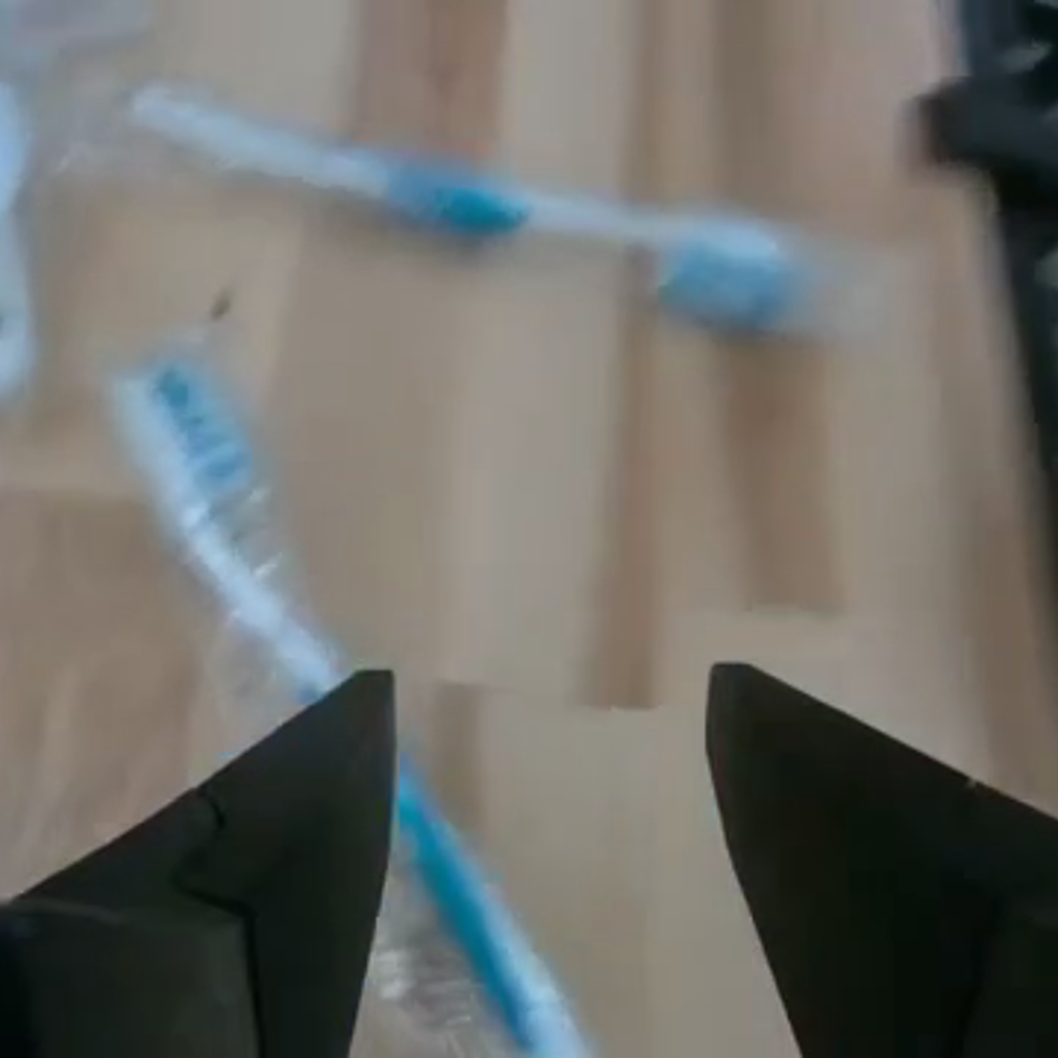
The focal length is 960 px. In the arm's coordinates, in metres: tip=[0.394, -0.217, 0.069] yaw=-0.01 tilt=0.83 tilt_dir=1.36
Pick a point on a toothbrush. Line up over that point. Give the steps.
Toothbrush: at (736, 280)
Where the gripper would land: (454, 813)
Offset right in the picture ≈ 0.067 m
Offset up in the picture ≈ 0.126 m
Picture right, in the arm's axes = (cos(yaw), sin(yaw)) = (cos(-0.01), sin(-0.01)) = (1.000, -0.010)
Picture up, in the arm's axes = (-sin(yaw), cos(yaw)) = (0.010, 1.000)
Move = offset right × picture right + offset up × picture up = 0.067 × (1.000, -0.010) + 0.126 × (0.010, 1.000) = (0.068, 0.125) m
Goal = tip + move = (0.394, -0.217) + (0.068, 0.125) = (0.462, -0.092) m
Distance to move = √(0.068² + 0.125²) = 0.142 m
Lined up before moving (within 0.02 m)? 0.142 ≥ 0.02, so no
